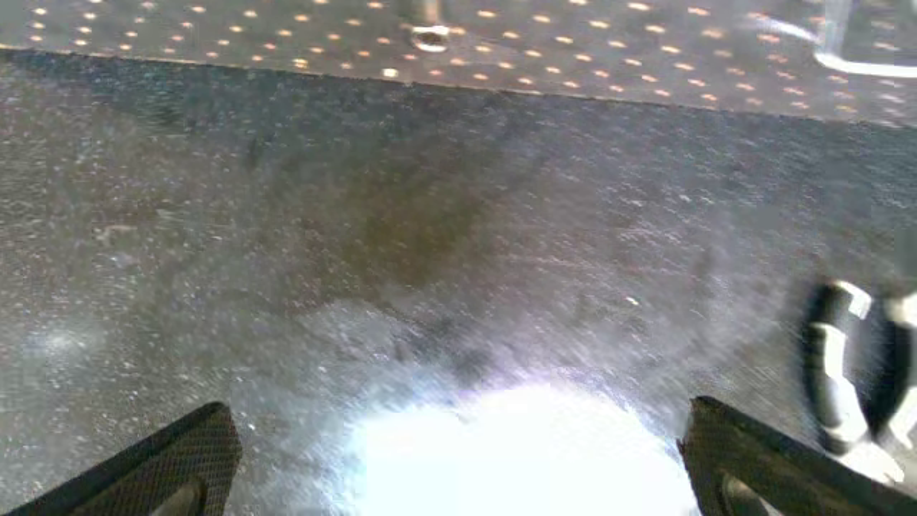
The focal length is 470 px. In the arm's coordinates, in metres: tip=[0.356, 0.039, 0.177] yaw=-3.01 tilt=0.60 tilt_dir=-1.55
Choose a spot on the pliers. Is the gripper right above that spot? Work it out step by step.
Pliers: at (857, 446)
Going straight down, the gripper lands at: (446, 360)
Error right in the picture ≈ 0.217 m
Error up in the picture ≈ -0.040 m
Picture right, in the arm's axes = (cos(yaw), sin(yaw)) = (cos(-3.01), sin(-3.01)) = (-0.991, -0.131)
Picture up, in the arm's axes = (-sin(yaw), cos(yaw)) = (0.131, -0.991)
Move = error right × picture right + error up × picture up = 0.217 × (-0.991, -0.131) + (-0.040) × (0.131, -0.991) = (-0.220, 0.011) m
Goal = tip + move = (0.356, 0.039) + (-0.220, 0.011) = (0.136, 0.050) m
Length of the move = √((-0.220)² + 0.011²) = 0.220 m
Lined up (within 0.02 m)? 0.220 ≥ 0.02, so no
